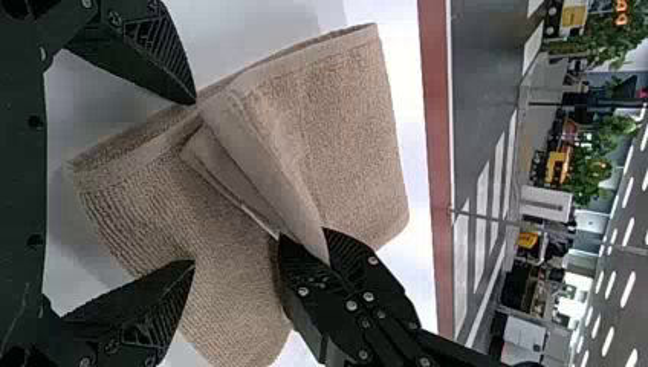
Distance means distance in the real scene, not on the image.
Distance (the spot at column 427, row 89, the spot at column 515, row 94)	3.85 m.
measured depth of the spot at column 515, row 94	5.44 m.
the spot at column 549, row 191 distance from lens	6.64 m.
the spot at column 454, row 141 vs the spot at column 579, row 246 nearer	The spot at column 454, row 141.
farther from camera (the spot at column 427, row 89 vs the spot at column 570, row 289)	The spot at column 570, row 289.
